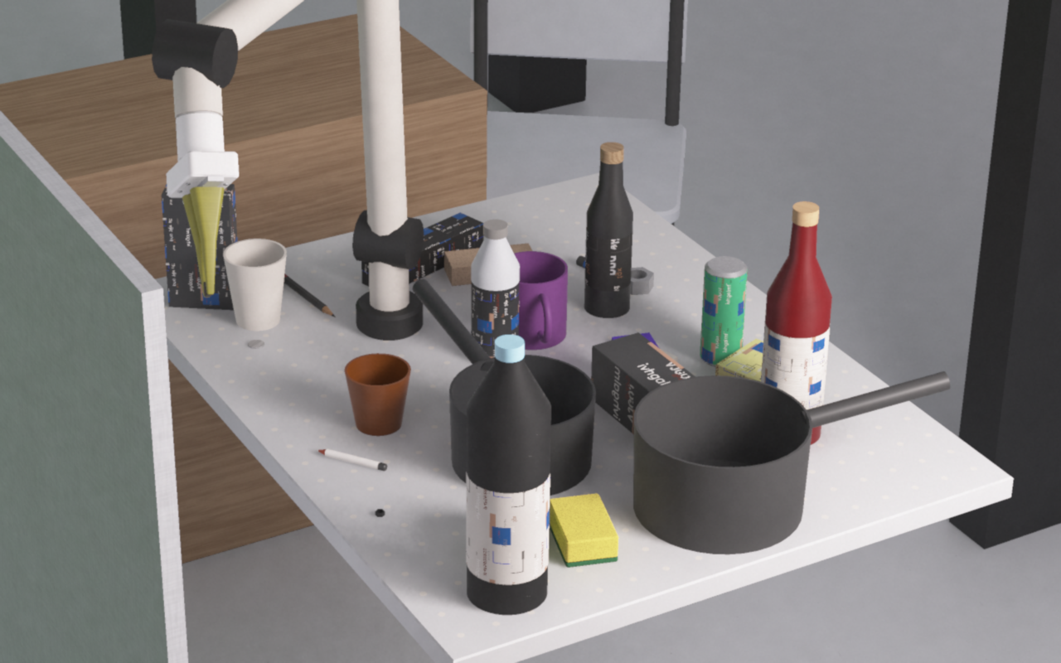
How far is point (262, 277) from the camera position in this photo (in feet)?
10.30

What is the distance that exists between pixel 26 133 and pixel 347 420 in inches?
51.24

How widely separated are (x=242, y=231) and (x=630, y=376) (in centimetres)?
133.8

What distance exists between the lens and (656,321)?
322.5 cm

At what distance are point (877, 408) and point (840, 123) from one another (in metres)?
3.29

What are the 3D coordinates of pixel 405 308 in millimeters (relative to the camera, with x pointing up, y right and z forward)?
(29, -159, 3173)

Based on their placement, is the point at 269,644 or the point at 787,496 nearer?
the point at 787,496

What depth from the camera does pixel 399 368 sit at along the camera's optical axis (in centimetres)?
298.4

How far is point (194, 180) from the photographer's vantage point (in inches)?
103.34

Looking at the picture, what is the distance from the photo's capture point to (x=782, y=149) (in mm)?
5899

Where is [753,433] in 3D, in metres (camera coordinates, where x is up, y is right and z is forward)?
(-0.119, 0.260, 2.897)

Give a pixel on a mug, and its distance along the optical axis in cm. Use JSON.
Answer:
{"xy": [542, 299], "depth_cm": 310.2}

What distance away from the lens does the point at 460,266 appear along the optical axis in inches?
129.51

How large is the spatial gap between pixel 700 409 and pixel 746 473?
0.20 meters

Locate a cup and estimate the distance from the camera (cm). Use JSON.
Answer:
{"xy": [378, 392], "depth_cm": 292.8}

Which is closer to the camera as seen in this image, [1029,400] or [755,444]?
[755,444]

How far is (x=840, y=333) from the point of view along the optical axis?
201.83 inches

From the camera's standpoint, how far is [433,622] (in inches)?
104.11

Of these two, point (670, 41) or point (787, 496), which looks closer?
point (787, 496)
